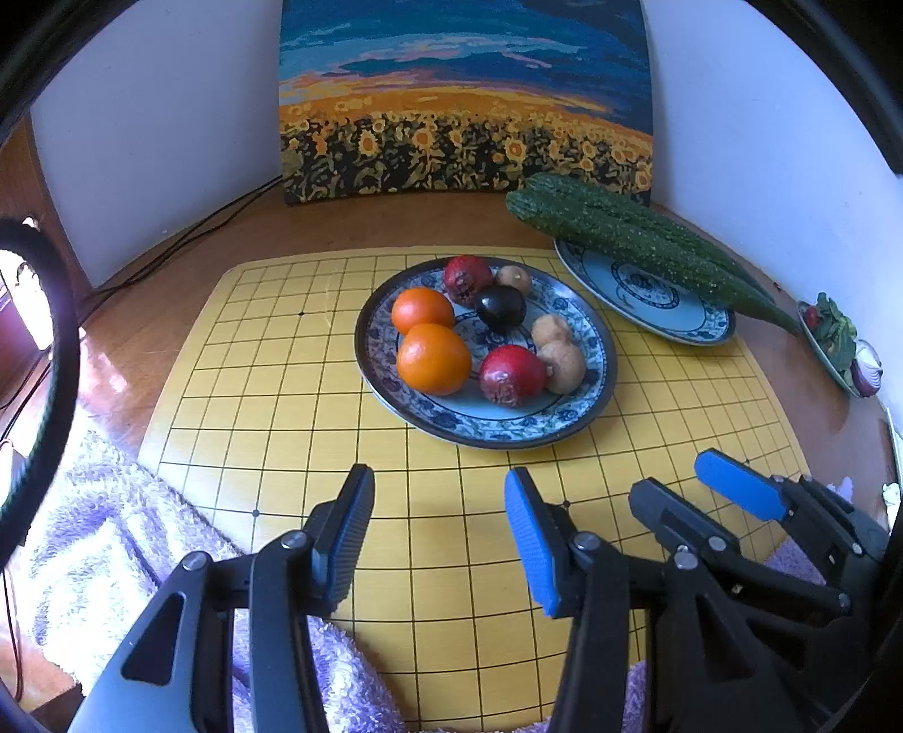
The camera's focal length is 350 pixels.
how far is the dark plum from the camera along each axis (x forward, y left, z up)? give three numbers in mm.
Answer: (187, -35, 44)
Hey, could you tell me where the sunflower painting sits relative to the gripper camera? Give me x, y, z in mm, with the axes defined as x forward, y left, z up.
Answer: (297, -30, 325)
